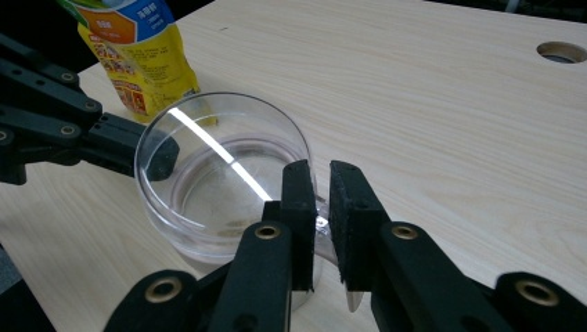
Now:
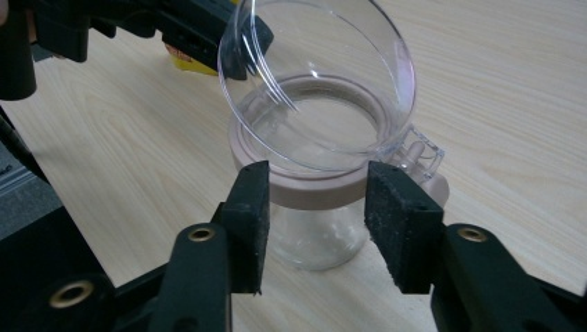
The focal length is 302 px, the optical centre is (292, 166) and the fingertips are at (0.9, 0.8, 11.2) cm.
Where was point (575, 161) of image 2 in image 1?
[509, 176]
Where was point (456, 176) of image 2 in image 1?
[402, 204]
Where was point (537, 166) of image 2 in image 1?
[476, 186]
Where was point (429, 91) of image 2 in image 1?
[375, 120]
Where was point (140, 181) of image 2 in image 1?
[101, 245]
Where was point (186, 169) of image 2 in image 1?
[146, 227]
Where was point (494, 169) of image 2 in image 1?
[438, 193]
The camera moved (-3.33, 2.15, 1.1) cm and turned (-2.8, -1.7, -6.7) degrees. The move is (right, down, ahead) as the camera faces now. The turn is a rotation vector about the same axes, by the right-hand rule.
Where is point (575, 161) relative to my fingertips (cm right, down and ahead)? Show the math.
In image 1: (509, 176)
Lens distortion: small
Without the rotation = (509, 176) rotated by (2.8, 1.7, 6.7) degrees = (520, 188)
Disparity in x = 520 - 575 = -55 px
Pixels from centre = 520 - 292 = 228 px
Depth = (focal length · move right - pixels from centre · move ahead) / disparity = (302 · (-3.33) - 228 · 1.1) / (-55) = (-1005.66 - 250.8) / (-55) = -1256.46 / (-55) = 22.8 cm
Right of the camera ≈ 21.6 cm
Down from the camera ≈ -0.4 cm
From the fingertips = (right, down, depth) - fingertips = (21.6, -0.4, 22.8) - (0.9, 0.8, 11.2) = (20.7, -1.2, 11.6) cm
Is that point where the fingertips would close? no
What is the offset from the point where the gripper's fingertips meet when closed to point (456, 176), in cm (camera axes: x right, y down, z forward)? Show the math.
In image 1: (402, 204)
Lens distortion: small
Without the rotation = (402, 204) rotated by (2.8, 1.7, 6.7) degrees = (407, 203)
Disparity in x = 407 - 456 = -49 px
Pixels from centre = 407 - 292 = 115 px
Depth = (focal length · move right - pixels from centre · move ahead) / disparity = (302 · (-3.33) - 115 · 1.1) / (-49) = (-1005.66 - 126.5) / (-49) = -1132.16 / (-49) = 23.1 cm
Right of the camera ≈ 12.7 cm
Down from the camera ≈ 0.7 cm
From the fingertips = (right, down, depth) - fingertips = (12.7, 0.7, 23.1) - (0.9, 0.8, 11.2) = (11.8, -0.1, 11.9) cm
Is that point where the fingertips would close? no
